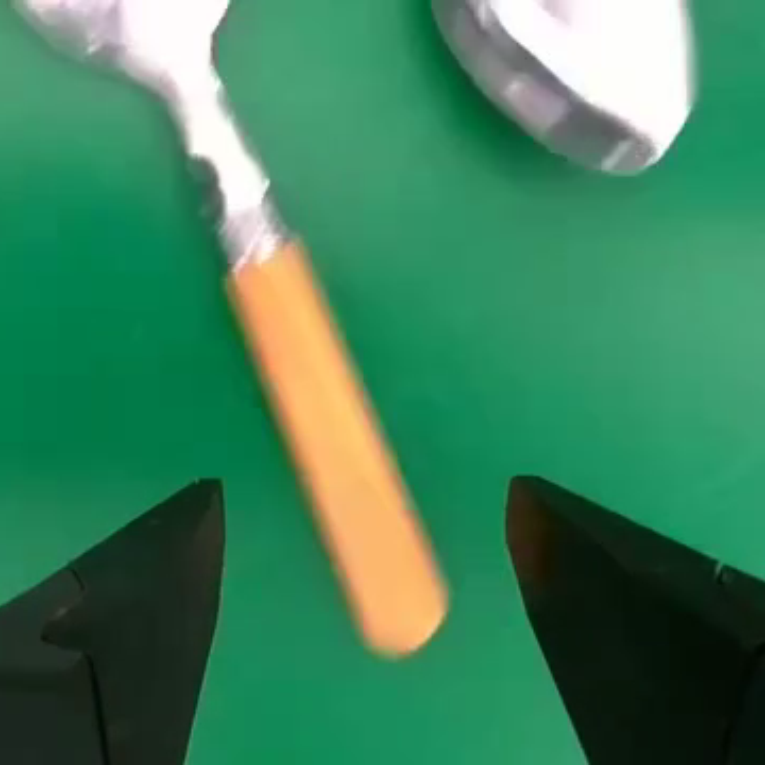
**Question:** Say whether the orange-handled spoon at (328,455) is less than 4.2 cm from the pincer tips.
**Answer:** yes

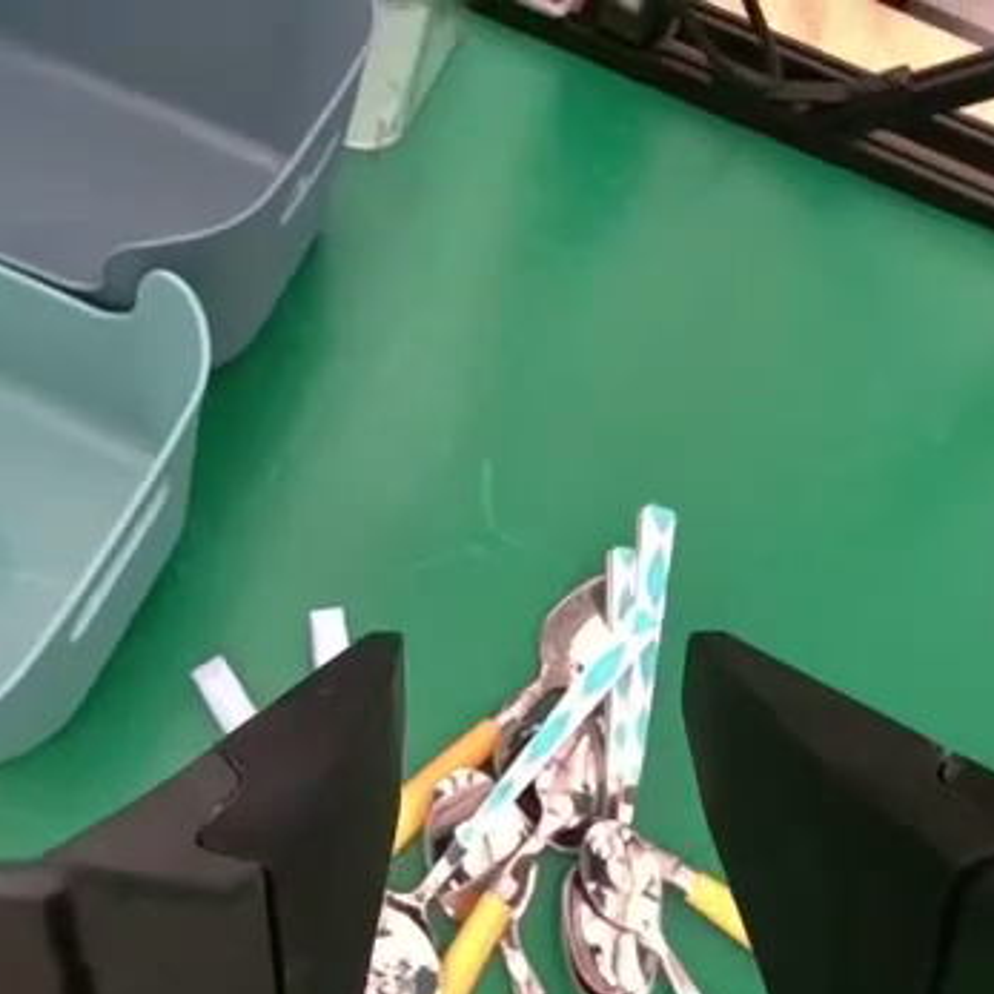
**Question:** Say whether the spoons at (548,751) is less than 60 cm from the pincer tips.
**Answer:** yes

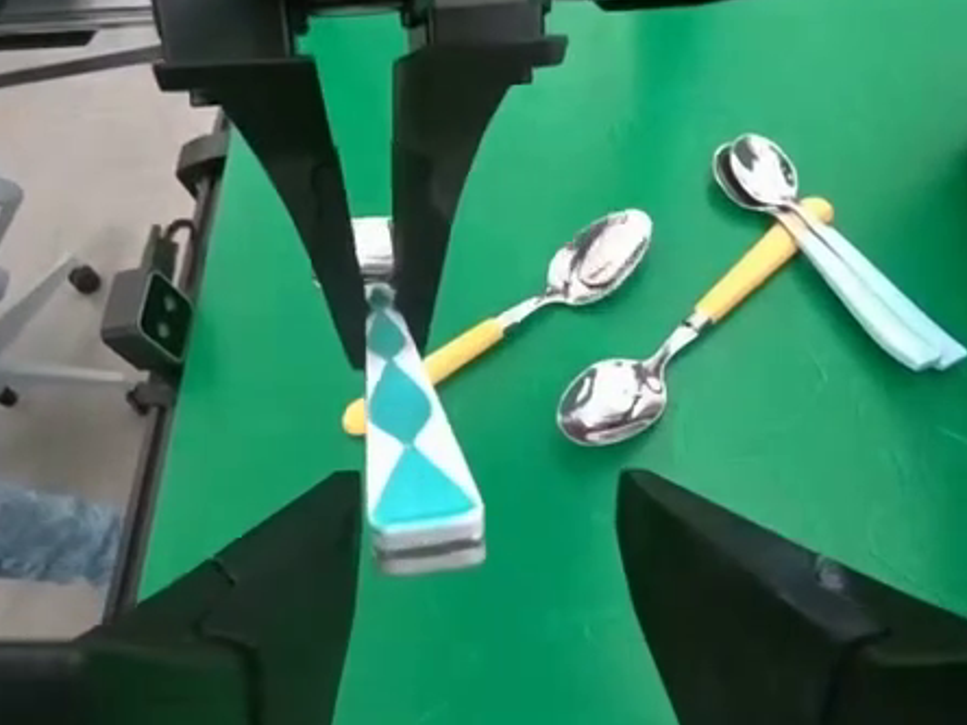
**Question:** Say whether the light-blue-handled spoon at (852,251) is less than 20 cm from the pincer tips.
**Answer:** no

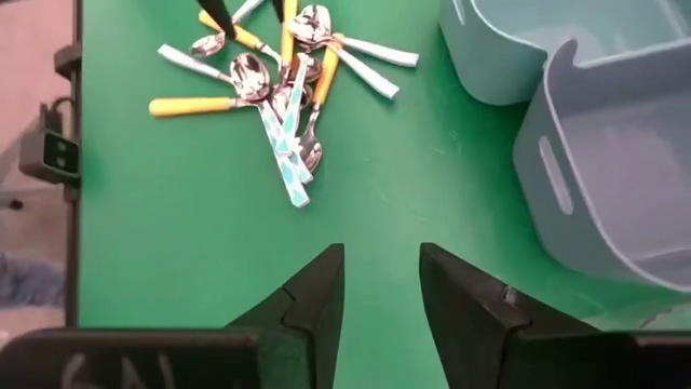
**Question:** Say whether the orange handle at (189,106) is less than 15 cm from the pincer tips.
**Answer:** no

